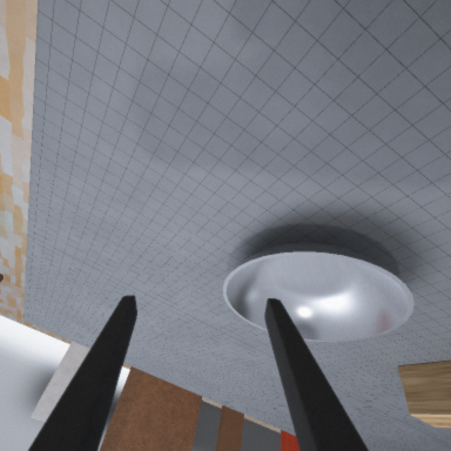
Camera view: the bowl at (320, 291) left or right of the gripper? right
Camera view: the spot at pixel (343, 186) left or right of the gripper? right
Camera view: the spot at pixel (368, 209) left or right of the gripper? right
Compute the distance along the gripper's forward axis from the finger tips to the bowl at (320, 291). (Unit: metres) 0.127 metres
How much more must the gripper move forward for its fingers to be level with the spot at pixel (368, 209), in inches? 3.9 inches
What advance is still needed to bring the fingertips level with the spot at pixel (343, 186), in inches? 3.8 inches
